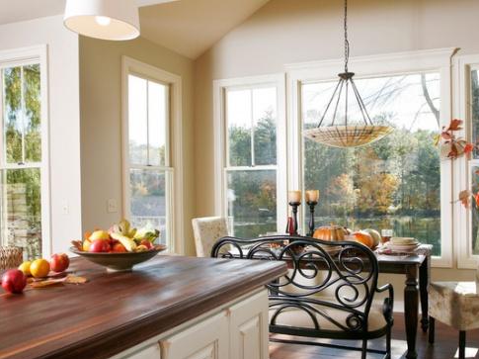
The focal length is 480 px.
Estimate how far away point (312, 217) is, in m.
3.652
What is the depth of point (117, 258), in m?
1.774
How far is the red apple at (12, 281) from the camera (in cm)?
144.2
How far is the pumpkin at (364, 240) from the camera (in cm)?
343.6
